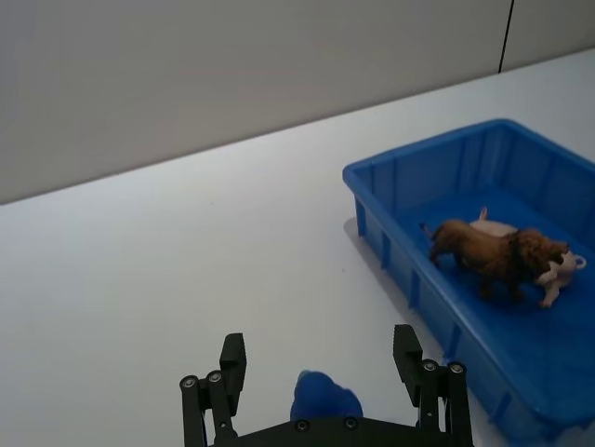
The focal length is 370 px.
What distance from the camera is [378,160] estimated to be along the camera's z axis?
33.1 cm

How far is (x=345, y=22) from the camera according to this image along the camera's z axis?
500mm

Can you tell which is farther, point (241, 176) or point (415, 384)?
point (241, 176)

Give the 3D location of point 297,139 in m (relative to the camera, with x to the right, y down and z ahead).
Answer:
(-0.001, -0.112, 0.522)

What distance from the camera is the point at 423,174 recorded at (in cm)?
35.4

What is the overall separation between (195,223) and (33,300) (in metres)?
0.17

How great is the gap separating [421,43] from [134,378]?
56.4cm

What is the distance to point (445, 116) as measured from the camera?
1.699ft

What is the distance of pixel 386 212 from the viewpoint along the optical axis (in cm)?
27.0

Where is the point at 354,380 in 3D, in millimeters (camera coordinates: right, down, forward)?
(39, 113, 255)

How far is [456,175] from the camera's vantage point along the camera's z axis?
370 millimetres

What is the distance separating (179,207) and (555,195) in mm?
381

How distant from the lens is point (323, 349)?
0.27m

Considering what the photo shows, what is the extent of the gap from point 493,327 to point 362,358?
0.10m

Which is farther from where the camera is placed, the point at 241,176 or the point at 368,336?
the point at 241,176

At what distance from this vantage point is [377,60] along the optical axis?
1.787 ft

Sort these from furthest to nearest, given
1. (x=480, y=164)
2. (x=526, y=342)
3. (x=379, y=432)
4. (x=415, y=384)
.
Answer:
(x=480, y=164)
(x=526, y=342)
(x=415, y=384)
(x=379, y=432)

